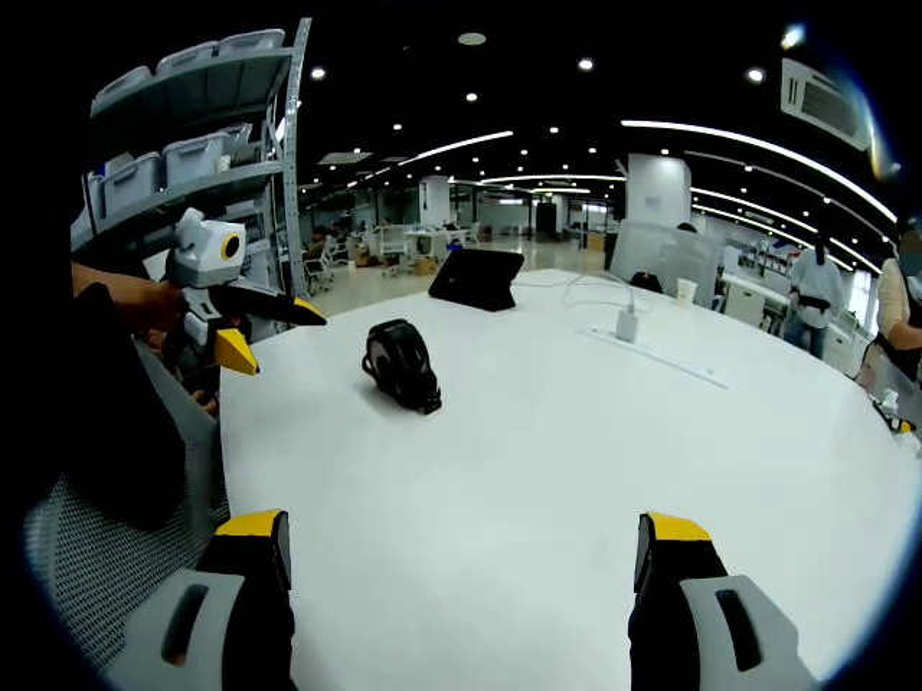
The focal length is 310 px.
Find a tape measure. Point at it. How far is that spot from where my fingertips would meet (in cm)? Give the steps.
Where the fingertips would meet: at (473, 506), depth: about 12.5 cm
Tape measure: at (404, 366), depth: about 31.2 cm
Ahead = object depth - fingertip depth = 31.2 - 12.5 = 18.7 cm
Right of the fingertips: about -6.6 cm
Down from the fingertips: about -6.2 cm
Total distance = sqrt(ahead^2 + right^2 + down^2) = sqrt(18.7^2 + (-6.6)^2 + (-6.2)^2) = 20.8 cm
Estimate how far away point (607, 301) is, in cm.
72.6
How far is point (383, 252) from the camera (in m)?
4.752
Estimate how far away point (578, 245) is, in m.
4.988
